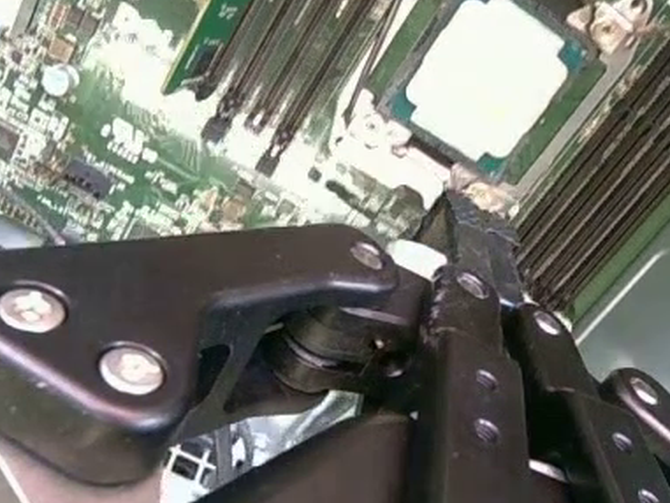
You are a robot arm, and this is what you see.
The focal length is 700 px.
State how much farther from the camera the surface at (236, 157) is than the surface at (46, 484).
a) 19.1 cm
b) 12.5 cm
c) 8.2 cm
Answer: a)
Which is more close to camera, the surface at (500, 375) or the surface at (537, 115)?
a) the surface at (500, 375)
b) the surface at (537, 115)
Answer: a)
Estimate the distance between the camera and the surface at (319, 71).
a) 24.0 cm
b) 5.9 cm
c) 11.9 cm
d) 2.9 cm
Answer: a)
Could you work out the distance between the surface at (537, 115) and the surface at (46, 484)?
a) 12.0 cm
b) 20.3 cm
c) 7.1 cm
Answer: b)
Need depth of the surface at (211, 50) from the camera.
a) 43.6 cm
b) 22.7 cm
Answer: b)
